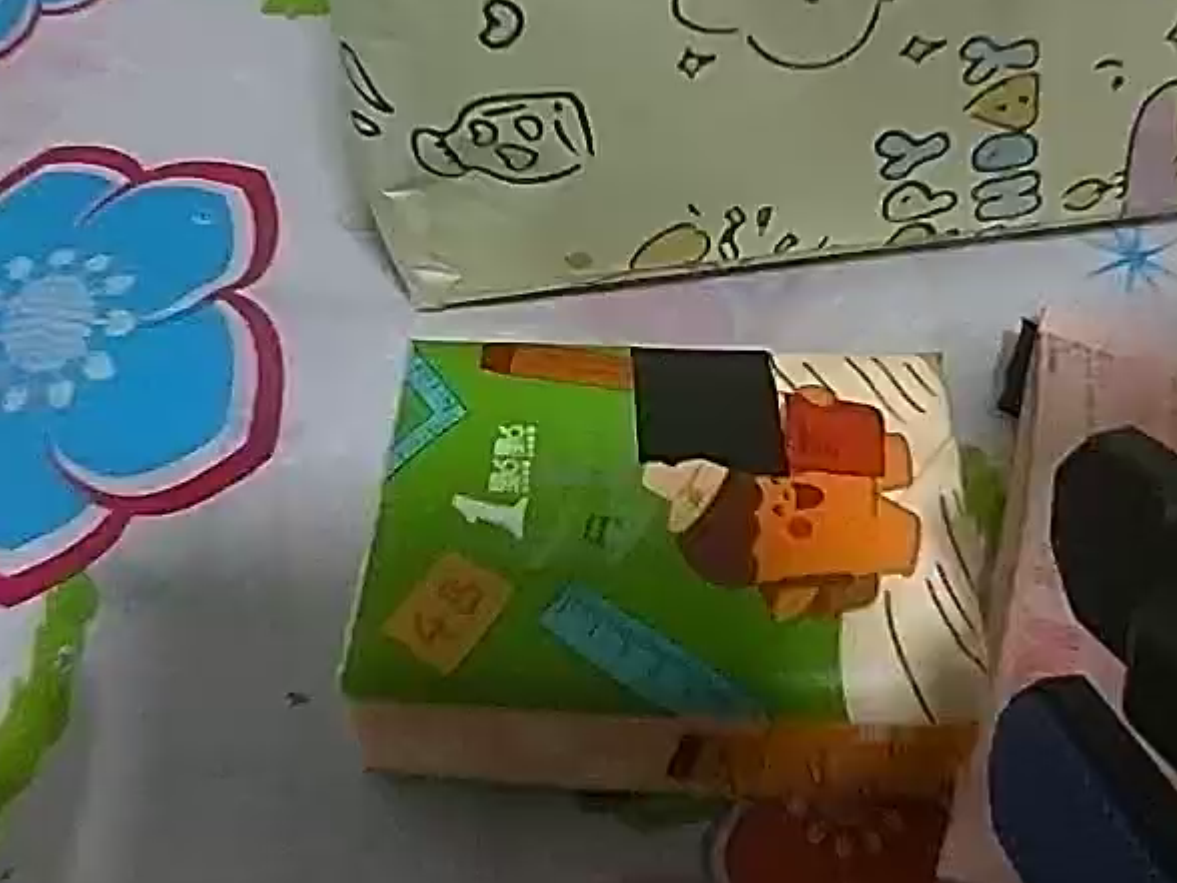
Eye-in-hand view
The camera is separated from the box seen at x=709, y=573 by 13.4 centimetres.
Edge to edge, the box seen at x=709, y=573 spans 7.0 centimetres.
